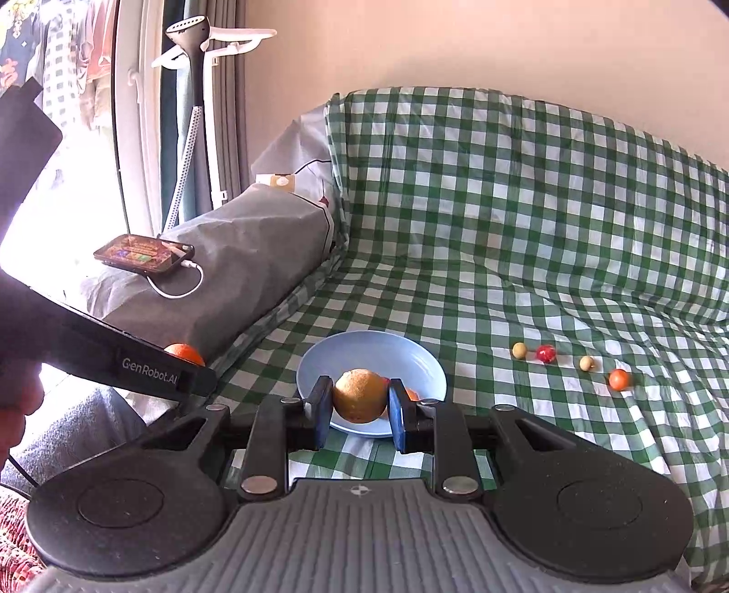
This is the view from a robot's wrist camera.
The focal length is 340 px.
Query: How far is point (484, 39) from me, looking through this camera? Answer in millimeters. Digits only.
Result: 674
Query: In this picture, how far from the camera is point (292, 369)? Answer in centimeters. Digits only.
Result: 47.8
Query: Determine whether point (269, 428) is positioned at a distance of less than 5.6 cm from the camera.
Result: Nope.
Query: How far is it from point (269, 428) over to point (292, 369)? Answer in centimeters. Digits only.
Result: 41.1
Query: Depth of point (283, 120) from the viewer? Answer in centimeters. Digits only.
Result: 100.1
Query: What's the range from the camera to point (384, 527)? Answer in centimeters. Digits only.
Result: 4.7
